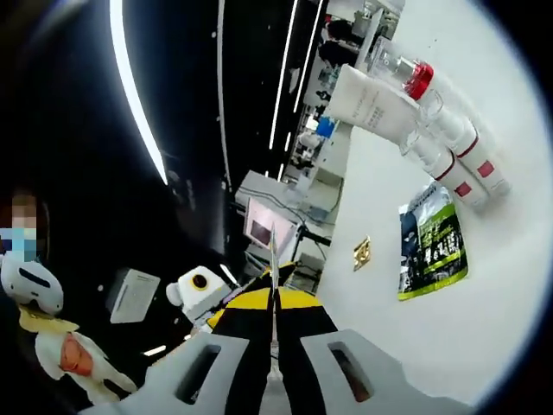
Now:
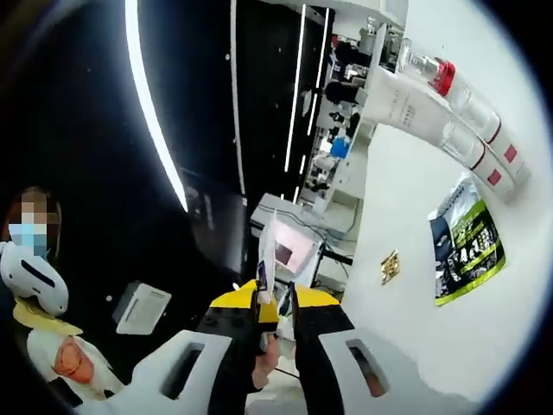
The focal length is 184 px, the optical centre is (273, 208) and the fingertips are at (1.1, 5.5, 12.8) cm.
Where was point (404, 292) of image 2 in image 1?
[372, 281]
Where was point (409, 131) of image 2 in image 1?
[375, 132]
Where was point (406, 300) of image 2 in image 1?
[373, 289]
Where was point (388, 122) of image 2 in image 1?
[352, 121]
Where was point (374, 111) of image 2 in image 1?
[338, 109]
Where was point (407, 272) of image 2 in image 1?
[376, 262]
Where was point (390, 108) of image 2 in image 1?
[355, 108]
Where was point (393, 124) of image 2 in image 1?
[357, 124]
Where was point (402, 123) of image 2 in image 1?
[367, 123]
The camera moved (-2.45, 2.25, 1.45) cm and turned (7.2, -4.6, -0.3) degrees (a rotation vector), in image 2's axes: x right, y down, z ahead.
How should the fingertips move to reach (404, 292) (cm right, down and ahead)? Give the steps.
Same point in image 1: (372, 281)
Lens distortion: too large to triangulate
Depth ≈ 22.7 cm
Right of the camera ≈ 22.4 cm
Down from the camera ≈ 14.3 cm
From the fingertips = (right, down, depth) - fingertips = (22.4, 14.3, 22.7) - (1.1, 5.5, 12.8) = (21.3, 8.8, 9.9) cm
Between the fingers? no
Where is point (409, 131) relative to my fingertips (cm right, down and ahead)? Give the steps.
Same point in image 1: (375, 132)
Lens distortion: too large to triangulate
Depth ≈ 13.7 cm
Right of the camera ≈ 14.1 cm
Down from the camera ≈ -7.9 cm
From the fingertips = (right, down, depth) - fingertips = (14.1, -7.9, 13.7) - (1.1, 5.5, 12.8) = (13.0, -13.4, 0.9) cm
Between the fingers? no
